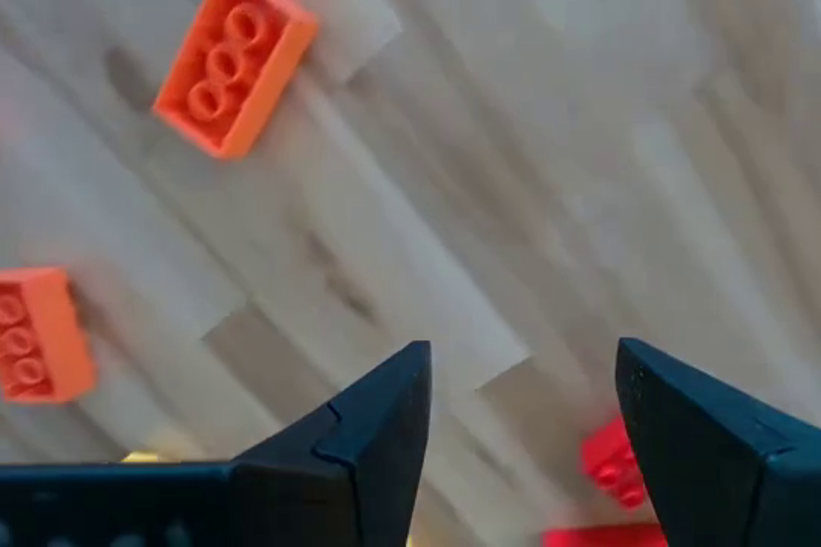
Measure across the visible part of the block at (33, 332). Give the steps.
Actual size ≈ 6.7 cm
Opposite edges: (17, 269), (52, 401)
Size in the image = sqrt((52 - 17)^2 + (401 - 269)^2) = 137 px
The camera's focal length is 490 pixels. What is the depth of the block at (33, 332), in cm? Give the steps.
Depth = focal length * actual size / size in the image = 490 * 6.7 / 137 = 24.0 cm
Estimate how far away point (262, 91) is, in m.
0.189
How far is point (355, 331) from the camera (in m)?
0.236
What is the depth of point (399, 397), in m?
0.076
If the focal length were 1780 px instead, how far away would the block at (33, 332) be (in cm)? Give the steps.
Depth = focal length * actual size / size in the image = 1780 * 6.7 / 137 = 87.1 cm
